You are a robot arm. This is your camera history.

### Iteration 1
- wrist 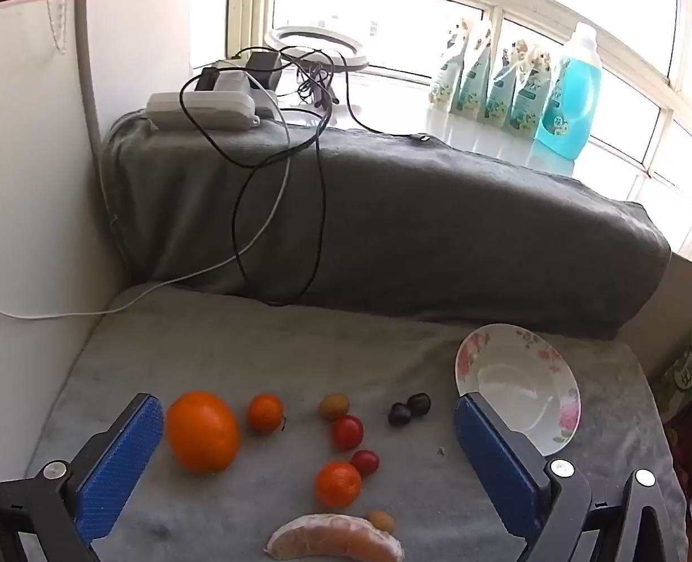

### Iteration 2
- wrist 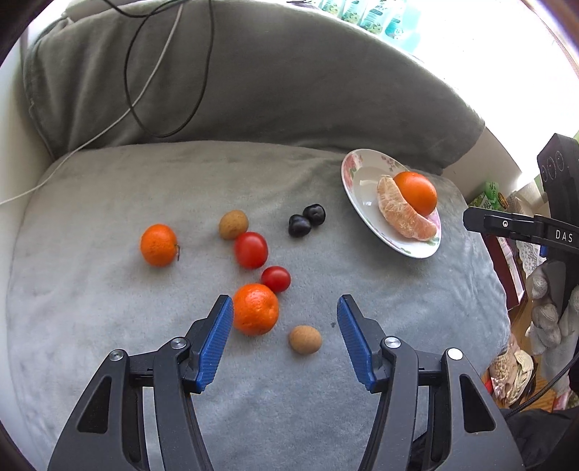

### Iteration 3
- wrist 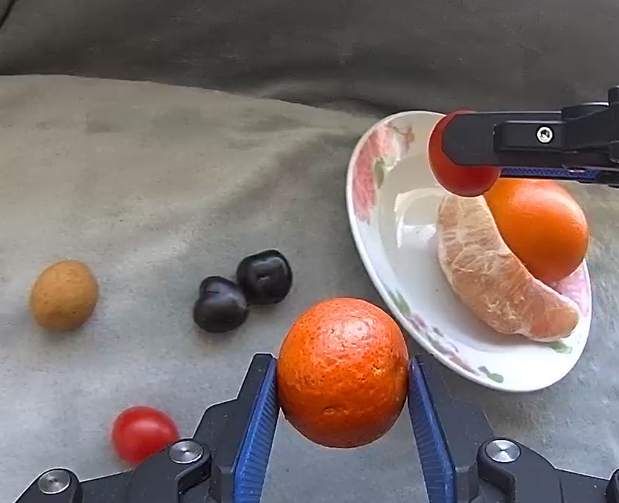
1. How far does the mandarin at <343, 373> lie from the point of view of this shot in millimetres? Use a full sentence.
From where the picture was taken, the mandarin at <343, 373> is about 100 mm away.
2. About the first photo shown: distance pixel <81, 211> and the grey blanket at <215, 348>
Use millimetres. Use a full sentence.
distance from pixel <81, 211> to the grey blanket at <215, 348> is roughly 229 mm
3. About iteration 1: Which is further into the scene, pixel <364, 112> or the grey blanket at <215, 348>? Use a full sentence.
Given pixel <364, 112> and the grey blanket at <215, 348>, the farther one from the lens is pixel <364, 112>.
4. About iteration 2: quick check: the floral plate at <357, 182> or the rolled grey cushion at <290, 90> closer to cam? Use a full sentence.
Comparing the floral plate at <357, 182> with the rolled grey cushion at <290, 90>, the nearer to the camera is the rolled grey cushion.
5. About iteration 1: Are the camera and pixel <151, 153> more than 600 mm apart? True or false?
false
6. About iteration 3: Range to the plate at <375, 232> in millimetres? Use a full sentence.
The plate at <375, 232> lies at roughly 221 mm from the camera.
